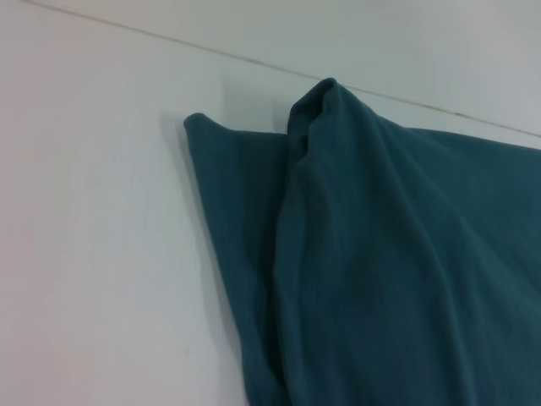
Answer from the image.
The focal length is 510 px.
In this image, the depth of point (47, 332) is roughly 18.5 centimetres.
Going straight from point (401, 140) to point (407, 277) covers 11.0 centimetres.
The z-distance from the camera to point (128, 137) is 24.9 centimetres.
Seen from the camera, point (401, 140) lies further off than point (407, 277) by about 8.0 centimetres.
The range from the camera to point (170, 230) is 23.0 centimetres.
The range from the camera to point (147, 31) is 29.6 centimetres.
